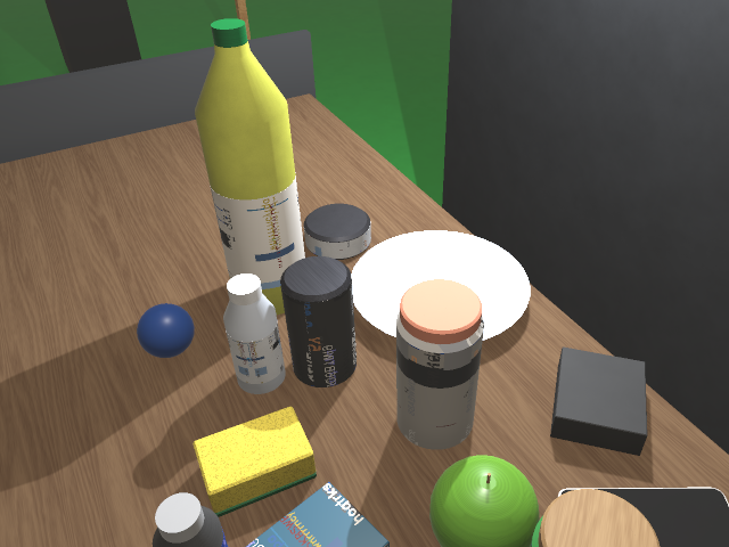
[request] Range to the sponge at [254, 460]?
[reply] 550 mm.
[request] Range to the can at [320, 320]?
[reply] 595 mm.
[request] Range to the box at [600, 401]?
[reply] 589 mm.
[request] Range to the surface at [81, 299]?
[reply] 779 mm.
